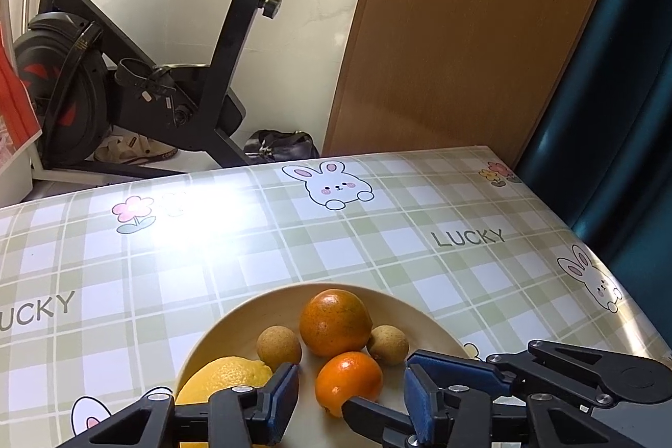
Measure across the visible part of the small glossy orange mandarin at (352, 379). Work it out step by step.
True span ≈ 4.0 cm
Opposite edges: (316, 398), (379, 366)
Span in the image = √((379 - 316)² + (398 - 366)²) = 71 px
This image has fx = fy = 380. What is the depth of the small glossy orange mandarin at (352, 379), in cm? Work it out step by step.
Depth = focal length · true span / span in the image = 380 · 4.0 / 71 = 21.4 cm
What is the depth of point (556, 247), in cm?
39.8
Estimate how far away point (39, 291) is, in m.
0.227
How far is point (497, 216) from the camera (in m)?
0.412
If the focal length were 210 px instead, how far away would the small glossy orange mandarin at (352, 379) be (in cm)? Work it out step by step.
Depth = focal length · true span / span in the image = 210 · 4.0 / 71 = 11.8 cm
